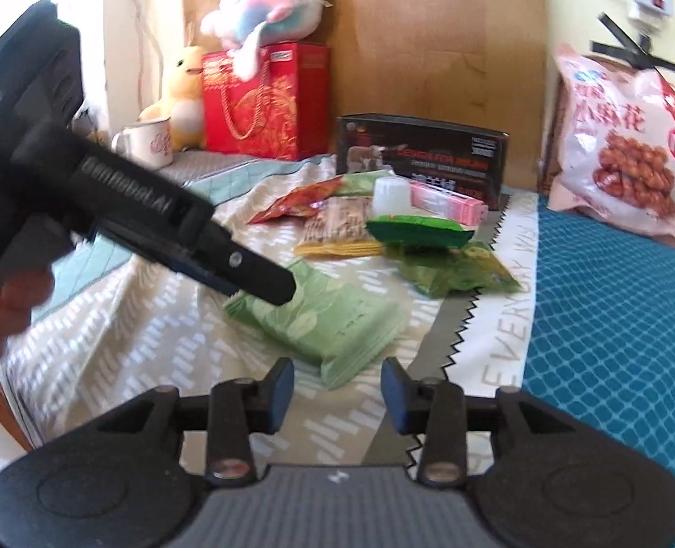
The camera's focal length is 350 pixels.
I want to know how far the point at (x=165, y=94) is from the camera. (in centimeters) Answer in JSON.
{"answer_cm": 58.1}

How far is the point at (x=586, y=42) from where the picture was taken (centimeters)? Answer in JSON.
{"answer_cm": 34.4}

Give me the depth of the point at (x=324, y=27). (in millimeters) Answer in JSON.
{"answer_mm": 519}

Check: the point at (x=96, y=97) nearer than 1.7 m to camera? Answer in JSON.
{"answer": true}

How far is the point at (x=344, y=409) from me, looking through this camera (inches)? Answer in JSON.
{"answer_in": 6.1}

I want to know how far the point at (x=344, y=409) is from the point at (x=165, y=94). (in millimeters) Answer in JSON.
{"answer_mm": 684}

